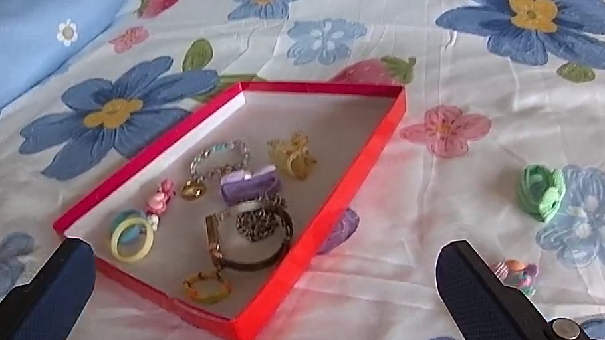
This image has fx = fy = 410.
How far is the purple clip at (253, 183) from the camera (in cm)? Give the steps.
Real span ≈ 5.0 cm
Edge pixels: (221, 191), (279, 177)
Span in pixels = √((279 - 221)² + (191 - 177)²) = 60 px
Distance = focal length · real span / span in pixels = 410 · 5.0 / 60 = 34.2 cm
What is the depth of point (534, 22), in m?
0.471
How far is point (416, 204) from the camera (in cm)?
28.1
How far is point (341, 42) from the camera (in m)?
0.549
